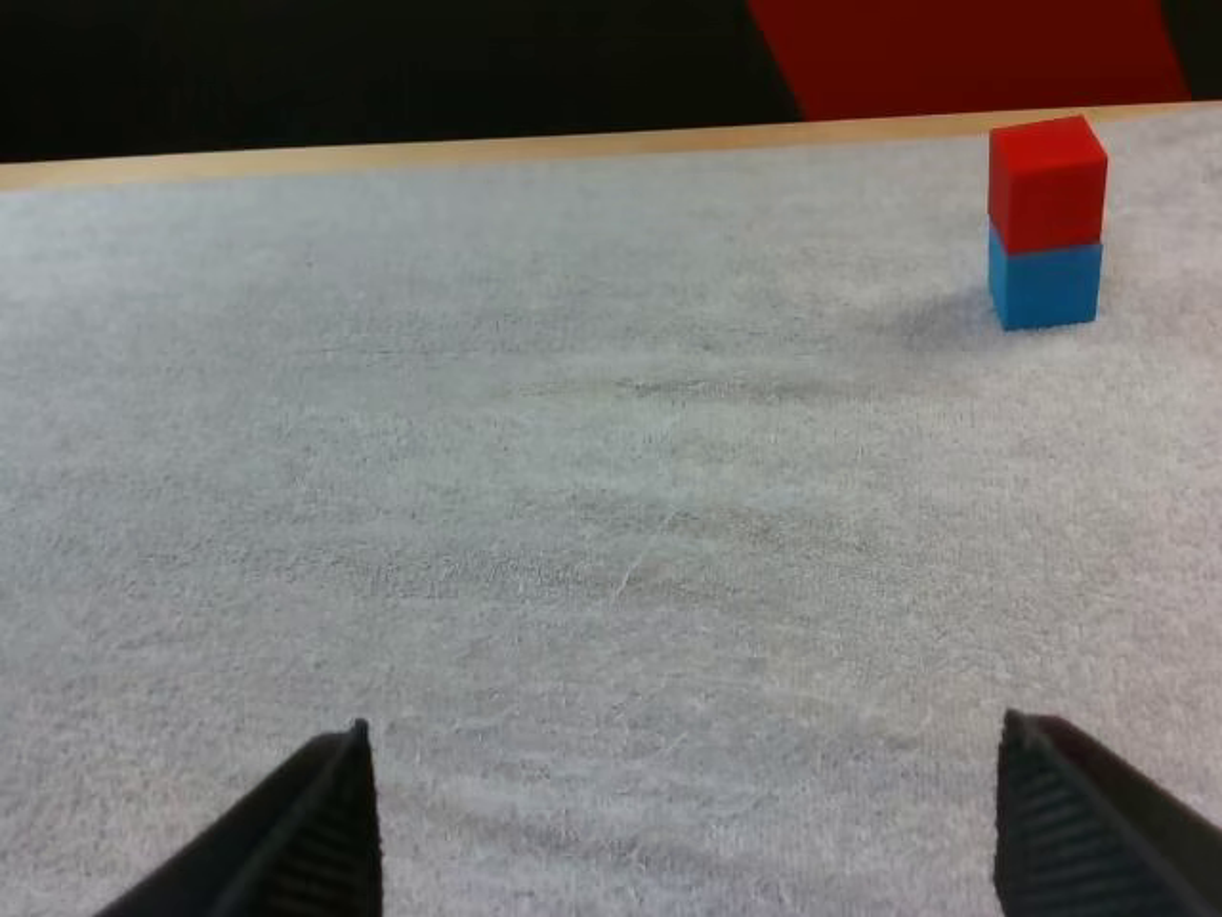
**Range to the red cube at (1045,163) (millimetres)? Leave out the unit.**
471

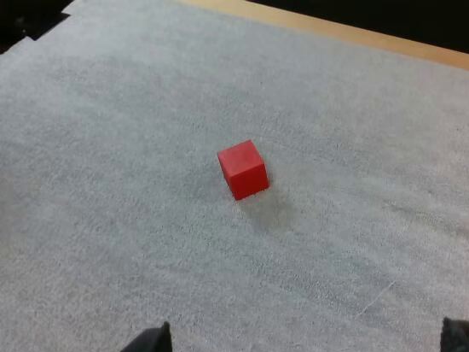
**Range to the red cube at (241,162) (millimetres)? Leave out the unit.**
526

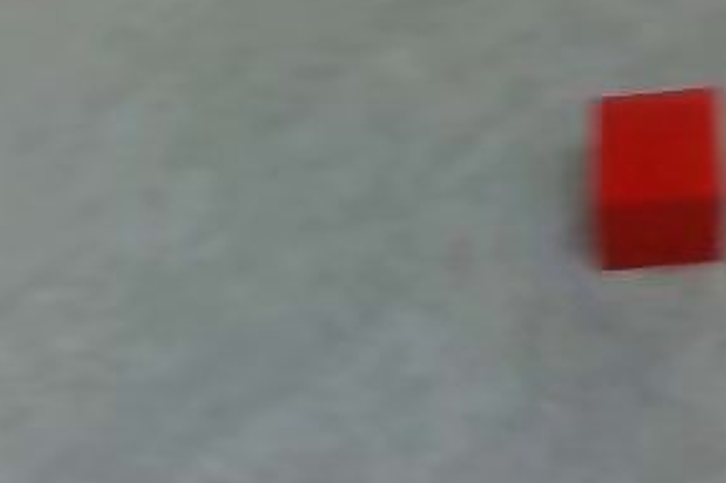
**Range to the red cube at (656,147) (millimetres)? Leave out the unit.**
438

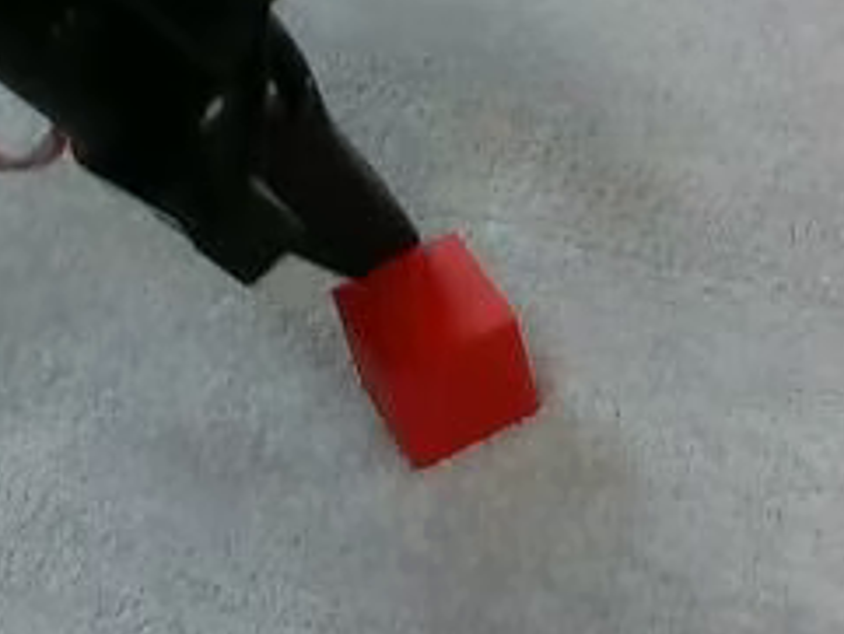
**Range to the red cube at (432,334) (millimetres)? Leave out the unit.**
558

